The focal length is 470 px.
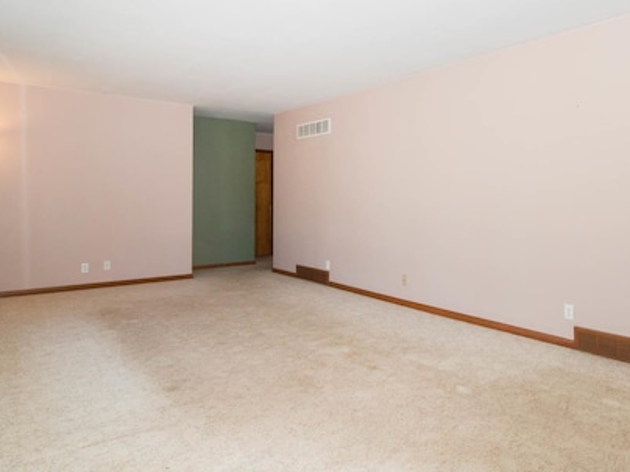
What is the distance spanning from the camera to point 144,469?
2.12 m

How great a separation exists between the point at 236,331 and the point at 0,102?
4059 millimetres

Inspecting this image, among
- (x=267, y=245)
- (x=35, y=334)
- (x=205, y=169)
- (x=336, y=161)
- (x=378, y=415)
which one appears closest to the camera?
(x=378, y=415)

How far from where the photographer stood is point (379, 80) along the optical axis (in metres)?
5.17

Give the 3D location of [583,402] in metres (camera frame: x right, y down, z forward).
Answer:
(1.55, 0.96, 2.57)

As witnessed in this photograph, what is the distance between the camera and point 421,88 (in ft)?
15.9

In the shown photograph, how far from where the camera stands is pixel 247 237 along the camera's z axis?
8355mm

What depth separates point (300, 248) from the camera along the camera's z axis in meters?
6.99

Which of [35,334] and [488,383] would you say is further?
[35,334]

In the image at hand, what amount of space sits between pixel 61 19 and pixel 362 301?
3792 millimetres

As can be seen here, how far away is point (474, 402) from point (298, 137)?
16.5ft

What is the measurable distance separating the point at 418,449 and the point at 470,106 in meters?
3.23

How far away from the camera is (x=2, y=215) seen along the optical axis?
5.85 m

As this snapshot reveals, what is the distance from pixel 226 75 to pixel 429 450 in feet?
14.2

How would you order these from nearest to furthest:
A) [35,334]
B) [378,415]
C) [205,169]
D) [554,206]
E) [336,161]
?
[378,415], [554,206], [35,334], [336,161], [205,169]

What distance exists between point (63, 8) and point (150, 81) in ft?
6.89

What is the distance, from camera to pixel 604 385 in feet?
9.16

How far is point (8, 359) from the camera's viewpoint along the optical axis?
369cm

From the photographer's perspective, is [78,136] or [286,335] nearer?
[286,335]

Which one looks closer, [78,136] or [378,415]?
[378,415]

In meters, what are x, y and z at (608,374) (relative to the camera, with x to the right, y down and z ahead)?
(1.96, 0.92, 2.96)

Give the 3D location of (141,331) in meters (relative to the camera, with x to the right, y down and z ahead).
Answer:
(-1.50, 0.83, 4.32)

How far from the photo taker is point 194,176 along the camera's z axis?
7.74m
